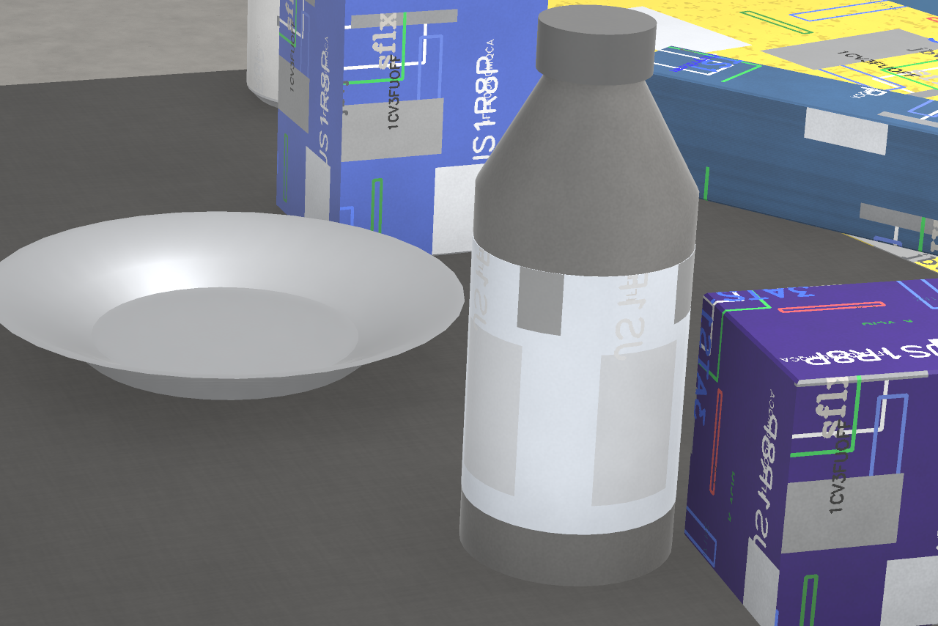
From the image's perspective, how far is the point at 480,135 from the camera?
912 mm

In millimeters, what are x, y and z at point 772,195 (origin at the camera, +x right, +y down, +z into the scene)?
(113, -44, 975)

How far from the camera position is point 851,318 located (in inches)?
26.65

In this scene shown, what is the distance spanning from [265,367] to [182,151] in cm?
23.6

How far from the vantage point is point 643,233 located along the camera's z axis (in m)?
0.654

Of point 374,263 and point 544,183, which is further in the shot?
point 374,263

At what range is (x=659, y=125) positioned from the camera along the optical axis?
2.175 feet

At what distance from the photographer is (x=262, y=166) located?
1.011m

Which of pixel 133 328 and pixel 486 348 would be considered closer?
pixel 486 348

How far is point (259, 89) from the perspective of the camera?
1.086 meters

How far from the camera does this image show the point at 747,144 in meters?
0.975

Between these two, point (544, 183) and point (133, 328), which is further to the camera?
point (133, 328)

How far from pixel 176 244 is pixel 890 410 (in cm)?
31.5

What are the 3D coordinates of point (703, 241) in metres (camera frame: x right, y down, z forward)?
(0.085, -0.026, 0.949)

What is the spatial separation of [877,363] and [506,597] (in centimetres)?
11.4

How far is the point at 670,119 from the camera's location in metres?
0.991

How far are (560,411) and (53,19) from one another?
4283 millimetres
